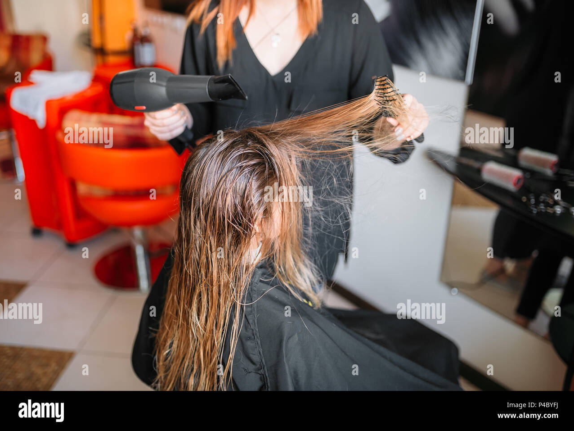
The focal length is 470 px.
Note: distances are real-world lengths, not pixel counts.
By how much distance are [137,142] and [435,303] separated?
1375 mm

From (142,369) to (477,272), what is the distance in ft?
3.84

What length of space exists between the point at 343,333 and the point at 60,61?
3.80m

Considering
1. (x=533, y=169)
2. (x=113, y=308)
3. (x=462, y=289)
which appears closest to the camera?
(x=533, y=169)

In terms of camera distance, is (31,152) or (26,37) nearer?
(31,152)

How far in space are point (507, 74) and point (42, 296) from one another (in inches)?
83.2

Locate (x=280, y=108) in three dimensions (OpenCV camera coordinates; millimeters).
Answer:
(-17, -281, 1238)

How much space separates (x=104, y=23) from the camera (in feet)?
9.82

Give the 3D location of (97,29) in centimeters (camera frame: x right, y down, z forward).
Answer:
(-124, -122, 310)

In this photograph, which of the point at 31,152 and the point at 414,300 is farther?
the point at 31,152

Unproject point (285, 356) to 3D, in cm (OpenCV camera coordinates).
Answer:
(0, 27, 92)

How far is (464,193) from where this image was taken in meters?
1.60

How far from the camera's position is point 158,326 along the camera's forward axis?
3.75 feet

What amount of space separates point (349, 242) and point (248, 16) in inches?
26.1

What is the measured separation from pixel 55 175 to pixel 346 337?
6.34 feet

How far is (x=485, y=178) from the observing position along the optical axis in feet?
4.63

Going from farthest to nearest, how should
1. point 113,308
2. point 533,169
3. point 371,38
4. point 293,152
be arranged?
point 113,308
point 533,169
point 371,38
point 293,152

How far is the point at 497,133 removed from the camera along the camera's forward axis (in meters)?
1.45

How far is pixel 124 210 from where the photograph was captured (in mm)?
1980

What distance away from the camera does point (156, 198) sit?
2017mm

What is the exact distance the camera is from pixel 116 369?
70.9 inches

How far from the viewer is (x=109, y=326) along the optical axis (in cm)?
203

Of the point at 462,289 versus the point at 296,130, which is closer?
the point at 296,130
